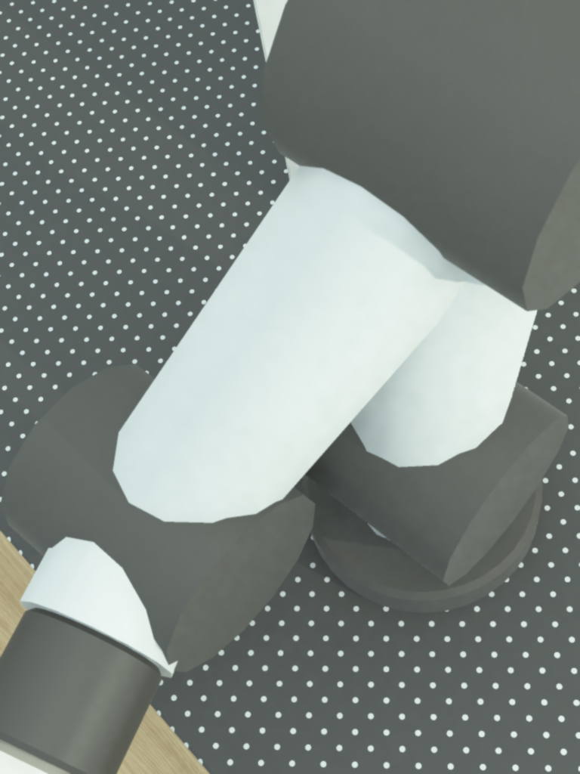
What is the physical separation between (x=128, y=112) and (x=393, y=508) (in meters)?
0.44

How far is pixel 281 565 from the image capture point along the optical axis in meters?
0.59

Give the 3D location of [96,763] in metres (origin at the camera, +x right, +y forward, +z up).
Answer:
(-0.088, 0.517, -0.170)

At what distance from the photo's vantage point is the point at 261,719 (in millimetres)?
661

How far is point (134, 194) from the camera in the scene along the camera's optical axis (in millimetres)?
833

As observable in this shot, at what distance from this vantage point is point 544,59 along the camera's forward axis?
35.5 cm

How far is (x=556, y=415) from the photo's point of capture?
0.58m

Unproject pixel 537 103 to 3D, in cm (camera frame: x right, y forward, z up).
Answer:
(7.7, 35.4, 8.8)

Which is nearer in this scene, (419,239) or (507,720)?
(419,239)

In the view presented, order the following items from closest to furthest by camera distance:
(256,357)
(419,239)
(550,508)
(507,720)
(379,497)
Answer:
1. (419,239)
2. (256,357)
3. (379,497)
4. (507,720)
5. (550,508)

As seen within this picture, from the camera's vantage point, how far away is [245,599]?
0.58 m

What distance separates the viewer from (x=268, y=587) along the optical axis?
0.60 metres

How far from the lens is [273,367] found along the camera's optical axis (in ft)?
1.51

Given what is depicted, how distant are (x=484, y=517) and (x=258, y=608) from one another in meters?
0.13

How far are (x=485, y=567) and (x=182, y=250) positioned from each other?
0.32 meters

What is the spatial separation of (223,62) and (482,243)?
54.9 centimetres

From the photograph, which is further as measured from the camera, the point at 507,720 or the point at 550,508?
the point at 550,508

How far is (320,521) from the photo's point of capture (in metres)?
0.67

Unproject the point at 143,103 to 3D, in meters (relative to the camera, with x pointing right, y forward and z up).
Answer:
(-0.112, 0.870, 0.216)

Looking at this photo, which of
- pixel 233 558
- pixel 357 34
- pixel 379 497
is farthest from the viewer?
pixel 379 497

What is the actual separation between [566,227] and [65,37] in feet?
2.08

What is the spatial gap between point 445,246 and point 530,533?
0.30 meters
